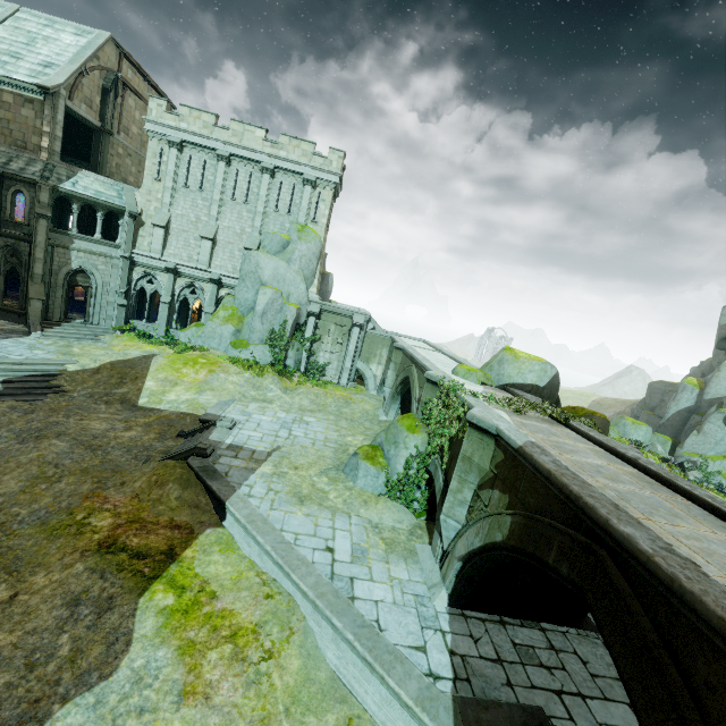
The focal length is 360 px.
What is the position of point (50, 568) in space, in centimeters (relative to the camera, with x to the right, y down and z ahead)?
(-798, 526, 927)

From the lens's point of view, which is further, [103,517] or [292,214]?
[292,214]

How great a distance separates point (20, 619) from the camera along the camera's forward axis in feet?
26.5

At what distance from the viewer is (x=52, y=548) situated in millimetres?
9867

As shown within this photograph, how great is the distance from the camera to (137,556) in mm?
9836

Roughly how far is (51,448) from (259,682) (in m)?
11.8

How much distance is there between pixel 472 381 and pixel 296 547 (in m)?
10.1

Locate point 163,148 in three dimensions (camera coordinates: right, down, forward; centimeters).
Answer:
(-1421, -1534, 2591)

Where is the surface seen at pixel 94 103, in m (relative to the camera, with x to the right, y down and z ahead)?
(-19.07, -18.42, 25.80)

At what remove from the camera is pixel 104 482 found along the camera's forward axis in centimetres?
1244

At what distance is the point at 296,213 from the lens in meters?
27.2

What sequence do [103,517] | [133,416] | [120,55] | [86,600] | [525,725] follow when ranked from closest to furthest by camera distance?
[525,725] → [86,600] → [103,517] → [133,416] → [120,55]

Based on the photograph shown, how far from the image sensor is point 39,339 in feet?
73.7

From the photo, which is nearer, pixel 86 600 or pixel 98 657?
pixel 98 657

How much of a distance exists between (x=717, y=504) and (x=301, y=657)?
931cm

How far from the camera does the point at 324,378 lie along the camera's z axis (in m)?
28.9

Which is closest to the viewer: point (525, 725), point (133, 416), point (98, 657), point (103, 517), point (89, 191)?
point (525, 725)

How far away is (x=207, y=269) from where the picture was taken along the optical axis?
1059 inches

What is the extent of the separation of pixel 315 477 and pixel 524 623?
26.5ft

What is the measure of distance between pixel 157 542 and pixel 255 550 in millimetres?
2805

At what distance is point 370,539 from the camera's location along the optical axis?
1150 centimetres

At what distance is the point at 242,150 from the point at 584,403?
239ft
